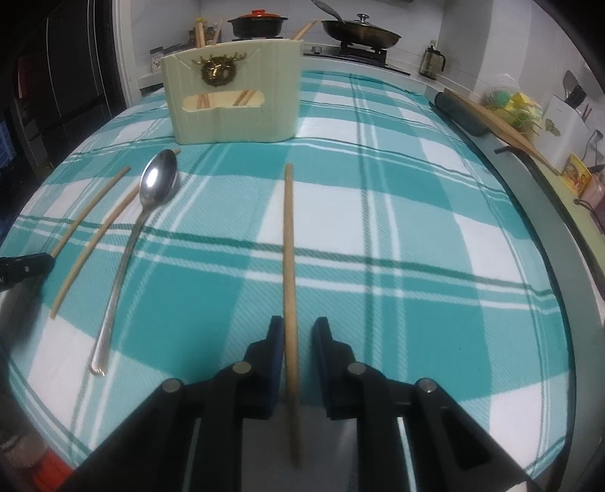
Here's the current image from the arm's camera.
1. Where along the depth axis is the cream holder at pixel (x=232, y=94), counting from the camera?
approximately 198 mm
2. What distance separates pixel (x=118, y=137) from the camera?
approximately 286 mm
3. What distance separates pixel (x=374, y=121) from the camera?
approximately 315 mm
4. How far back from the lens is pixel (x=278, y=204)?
approximately 184 mm
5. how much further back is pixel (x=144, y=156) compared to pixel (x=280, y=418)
approximately 136 mm
